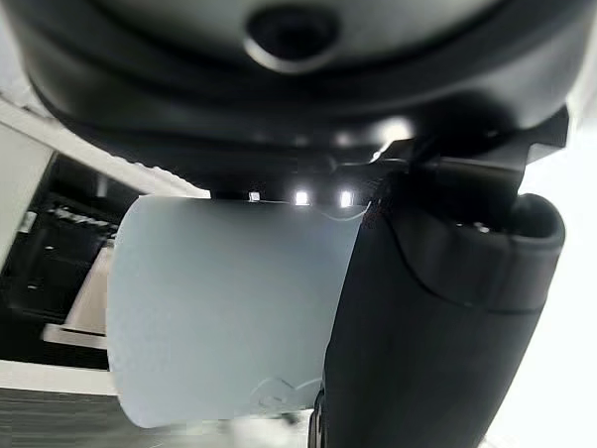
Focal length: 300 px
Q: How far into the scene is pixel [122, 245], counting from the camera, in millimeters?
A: ~86 millimeters
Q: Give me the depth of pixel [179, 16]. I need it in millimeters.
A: ~36 millimeters
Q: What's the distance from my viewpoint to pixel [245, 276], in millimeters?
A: ~84 millimeters
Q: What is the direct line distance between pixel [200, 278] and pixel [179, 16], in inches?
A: ~2.5 inches
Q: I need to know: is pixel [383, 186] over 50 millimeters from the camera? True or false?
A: true
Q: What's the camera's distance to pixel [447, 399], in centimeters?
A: ~6.6 centimeters
